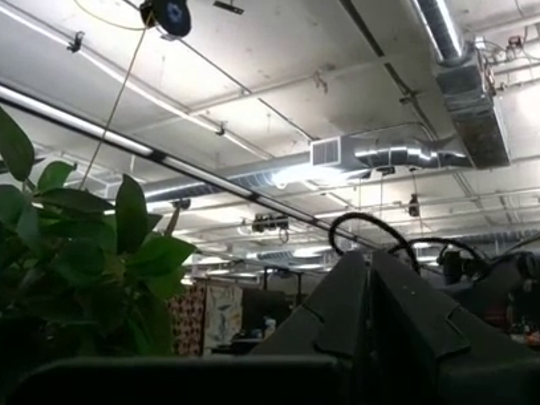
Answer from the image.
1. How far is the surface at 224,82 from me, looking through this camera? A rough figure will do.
That's 11 ft.
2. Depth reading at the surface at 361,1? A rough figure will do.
9 ft from the camera.
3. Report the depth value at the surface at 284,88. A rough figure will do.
11 ft or so.
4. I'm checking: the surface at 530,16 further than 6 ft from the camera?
Yes.
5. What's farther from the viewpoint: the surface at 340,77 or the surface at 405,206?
That would be the surface at 405,206.
